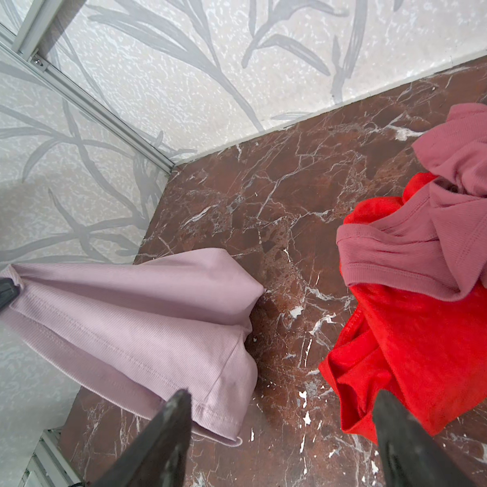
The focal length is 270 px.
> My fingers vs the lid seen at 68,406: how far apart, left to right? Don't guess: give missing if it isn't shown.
missing
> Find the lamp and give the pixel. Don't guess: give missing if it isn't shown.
missing
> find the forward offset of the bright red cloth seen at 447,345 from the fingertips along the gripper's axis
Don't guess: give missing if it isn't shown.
Approx. 10 cm.
